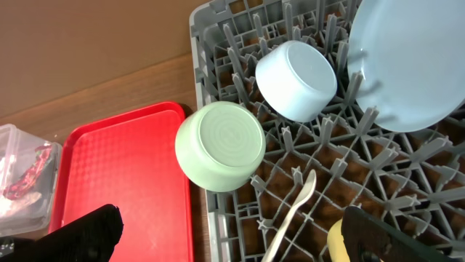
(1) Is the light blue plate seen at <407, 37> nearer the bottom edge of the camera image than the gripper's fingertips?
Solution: no
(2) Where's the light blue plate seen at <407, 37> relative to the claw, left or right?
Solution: right
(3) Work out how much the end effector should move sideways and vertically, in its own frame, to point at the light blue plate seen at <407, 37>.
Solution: 211 mm to the right; 56 mm up
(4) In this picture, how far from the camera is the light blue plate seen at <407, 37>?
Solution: 279 mm
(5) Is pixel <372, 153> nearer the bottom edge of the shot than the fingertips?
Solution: no
